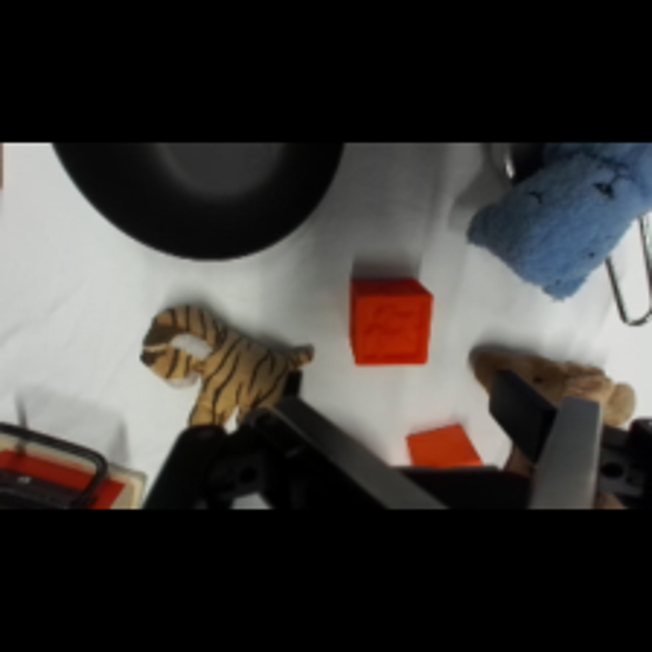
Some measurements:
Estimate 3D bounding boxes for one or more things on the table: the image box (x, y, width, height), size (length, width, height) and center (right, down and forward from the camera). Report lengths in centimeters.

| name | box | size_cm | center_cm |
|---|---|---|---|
| striped tiger toy | [143, 309, 171, 119] | [12.2, 7.0, 6.5] | [-8.3, 3.4, 29.2] |
| orange square block | [349, 279, 85, 88] | [6.1, 6.1, 4.9] | [4.8, -0.6, 28.9] |

